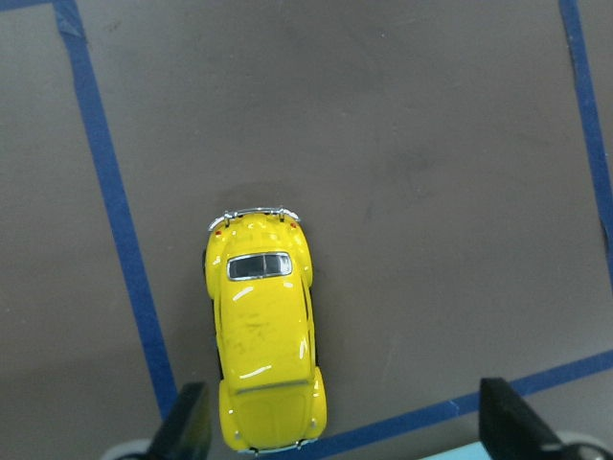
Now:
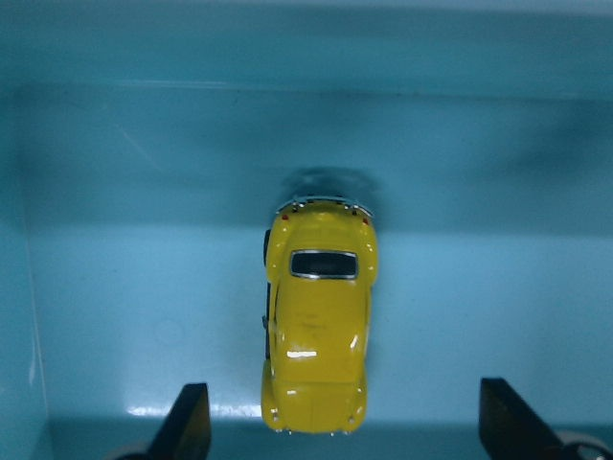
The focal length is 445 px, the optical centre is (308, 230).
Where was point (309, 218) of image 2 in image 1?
moved
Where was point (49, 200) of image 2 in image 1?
out of view
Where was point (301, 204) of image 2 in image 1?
moved
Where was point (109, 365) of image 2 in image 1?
out of view
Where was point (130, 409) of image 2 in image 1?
out of view
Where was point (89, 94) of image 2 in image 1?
out of view
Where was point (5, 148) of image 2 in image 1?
out of view
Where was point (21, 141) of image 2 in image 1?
out of view
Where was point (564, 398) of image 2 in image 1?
out of view
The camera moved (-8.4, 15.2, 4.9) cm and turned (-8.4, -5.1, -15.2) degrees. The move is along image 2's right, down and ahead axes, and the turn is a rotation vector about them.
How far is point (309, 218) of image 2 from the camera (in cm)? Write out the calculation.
In image 1: it moved, so can't triangulate
Estimated depth ≈ 17.5 cm
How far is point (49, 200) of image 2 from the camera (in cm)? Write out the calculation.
In image 1: out of view, so can't triangulate
Estimated depth ≈ 19.8 cm
